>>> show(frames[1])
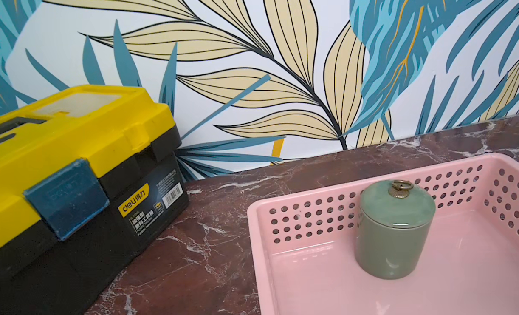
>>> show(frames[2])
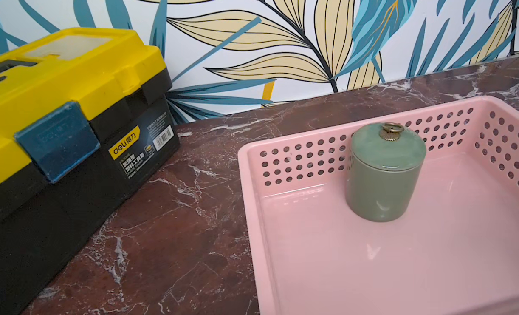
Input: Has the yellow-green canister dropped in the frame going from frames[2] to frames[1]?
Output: Yes
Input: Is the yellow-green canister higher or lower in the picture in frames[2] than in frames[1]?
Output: Higher
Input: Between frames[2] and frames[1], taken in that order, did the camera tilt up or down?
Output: Up
